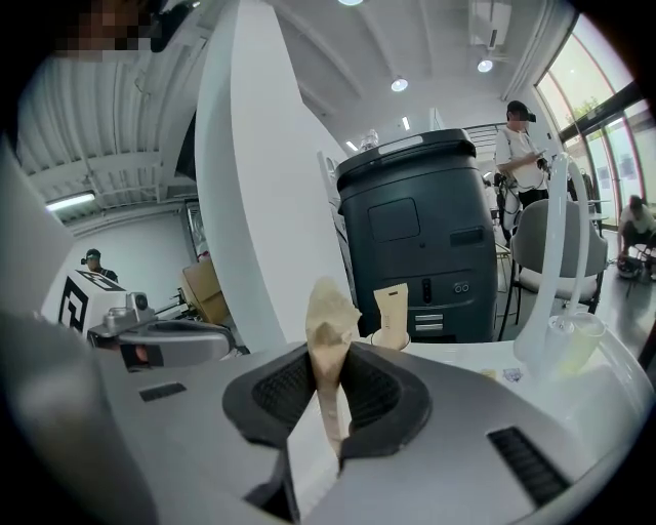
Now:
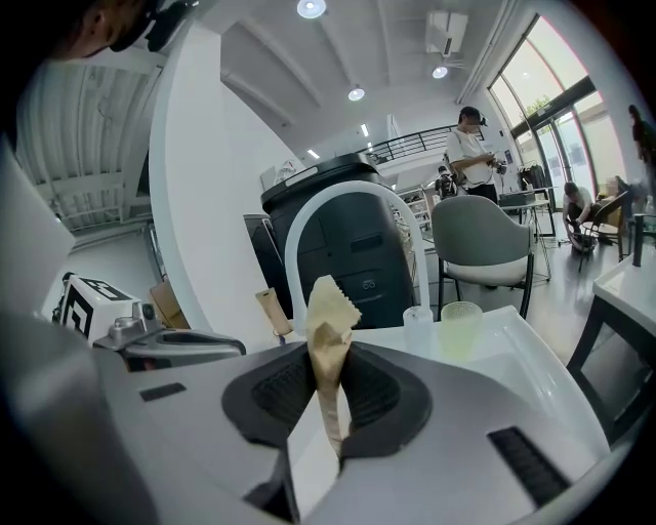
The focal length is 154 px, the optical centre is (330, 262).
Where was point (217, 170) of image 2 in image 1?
[294, 121]
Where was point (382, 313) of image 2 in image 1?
[465, 321]
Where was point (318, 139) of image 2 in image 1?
[358, 131]
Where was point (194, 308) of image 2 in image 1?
[252, 305]
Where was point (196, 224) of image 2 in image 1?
[269, 176]
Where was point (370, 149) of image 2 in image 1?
hidden
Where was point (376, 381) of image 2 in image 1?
on the gripper
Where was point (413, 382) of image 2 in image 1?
on the gripper
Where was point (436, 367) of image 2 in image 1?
on the gripper
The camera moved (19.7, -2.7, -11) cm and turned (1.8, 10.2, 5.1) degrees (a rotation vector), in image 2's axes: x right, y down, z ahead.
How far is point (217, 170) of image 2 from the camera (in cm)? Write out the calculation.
Same point in image 1: (294, 121)
Lens distortion: too large to triangulate
Estimated depth ≈ 39.6 cm
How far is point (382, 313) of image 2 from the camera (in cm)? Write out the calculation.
Same point in image 1: (465, 321)
Lens distortion: too large to triangulate
Estimated depth ≈ 59.8 cm
